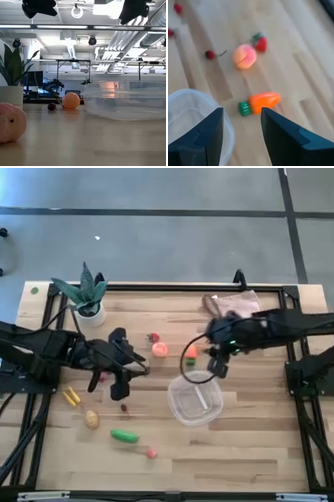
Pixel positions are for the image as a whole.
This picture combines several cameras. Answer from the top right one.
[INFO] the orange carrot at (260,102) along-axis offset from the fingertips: 199 mm
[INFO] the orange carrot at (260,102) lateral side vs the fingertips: Right
